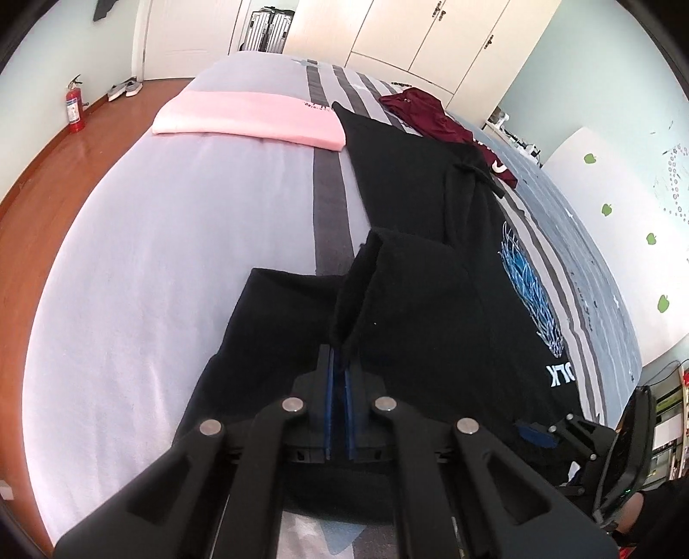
camera-to-surface at (271, 103) distance (inches)	14.3
nearer the camera, the surface at (508, 341) or the surface at (327, 130)	surface at (508, 341)
measured distance the surface at (268, 198) to the surface at (402, 66) (inches)	62.8
farther object (the surface at (268, 198) | the surface at (402, 66))	surface at (402, 66)
viewer distance to the surface at (356, 433) (inches)	2.7
the surface at (553, 309) depth value (inches)	14.2
3D distance between the surface at (271, 103) and the surface at (327, 130) (inches)	4.6
spatial distance the surface at (356, 433) to the surface at (508, 341) (inches)	11.0
